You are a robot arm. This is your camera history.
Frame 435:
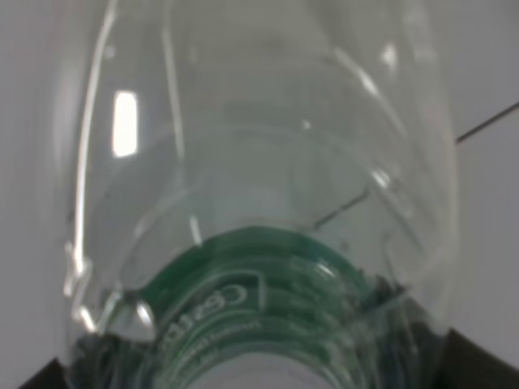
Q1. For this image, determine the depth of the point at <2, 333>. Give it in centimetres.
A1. 35.1 centimeters

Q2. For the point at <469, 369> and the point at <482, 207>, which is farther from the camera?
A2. the point at <482, 207>

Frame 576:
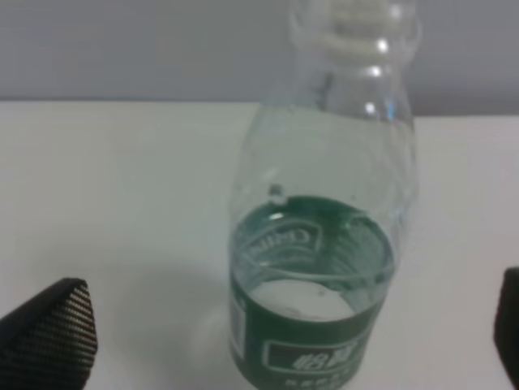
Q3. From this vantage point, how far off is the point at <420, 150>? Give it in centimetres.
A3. 37.0 centimeters

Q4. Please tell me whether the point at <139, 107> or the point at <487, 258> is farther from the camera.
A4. the point at <139, 107>

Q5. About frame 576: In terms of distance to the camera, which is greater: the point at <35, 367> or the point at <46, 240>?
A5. the point at <46, 240>

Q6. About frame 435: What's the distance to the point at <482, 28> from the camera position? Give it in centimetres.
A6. 38.0 centimeters

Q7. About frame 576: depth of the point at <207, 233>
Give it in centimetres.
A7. 26.7 centimeters

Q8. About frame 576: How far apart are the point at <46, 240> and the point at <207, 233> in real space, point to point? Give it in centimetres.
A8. 7.9 centimeters

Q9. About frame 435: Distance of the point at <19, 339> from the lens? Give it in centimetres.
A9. 35.4 centimeters

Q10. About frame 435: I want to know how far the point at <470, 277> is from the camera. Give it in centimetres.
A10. 40.8 centimeters

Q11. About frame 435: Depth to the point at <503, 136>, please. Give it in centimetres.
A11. 38.9 centimeters

